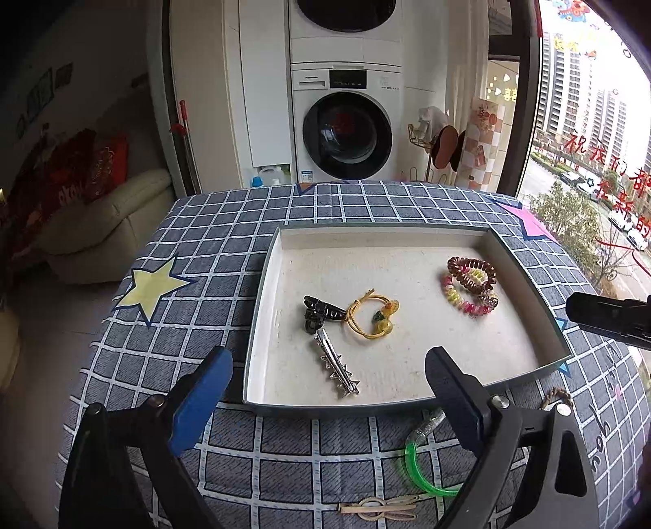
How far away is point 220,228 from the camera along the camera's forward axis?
0.363 metres

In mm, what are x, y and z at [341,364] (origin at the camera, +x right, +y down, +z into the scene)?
(11, 71, 198)

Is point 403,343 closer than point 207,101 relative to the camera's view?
Yes

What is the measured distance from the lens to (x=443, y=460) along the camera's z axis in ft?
0.438

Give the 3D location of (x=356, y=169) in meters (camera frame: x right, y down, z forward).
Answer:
(0.150, -0.576, 1.233)

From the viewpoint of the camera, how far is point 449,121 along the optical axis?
3.576ft

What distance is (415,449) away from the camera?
13.3 centimetres

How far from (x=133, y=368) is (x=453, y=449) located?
297 millimetres

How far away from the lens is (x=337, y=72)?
966 mm

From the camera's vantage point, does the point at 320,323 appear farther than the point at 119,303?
No

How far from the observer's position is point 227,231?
1.169 ft

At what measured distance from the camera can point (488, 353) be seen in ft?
0.635

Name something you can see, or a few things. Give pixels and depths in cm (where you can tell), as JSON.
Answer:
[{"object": "green bangle", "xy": [423, 468]}, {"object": "shallow white tray", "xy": [525, 277], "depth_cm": 22.5}, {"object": "tan hairpin", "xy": [379, 509]}, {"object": "cream sofa", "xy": [106, 224]}, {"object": "silver star hair clip", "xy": [338, 368], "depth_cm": 18.8}, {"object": "window", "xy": [590, 143]}]

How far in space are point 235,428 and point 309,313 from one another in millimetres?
116

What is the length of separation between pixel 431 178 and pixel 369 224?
1.299 meters

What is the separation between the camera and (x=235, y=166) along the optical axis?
1.024m

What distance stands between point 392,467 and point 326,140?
137.6 cm
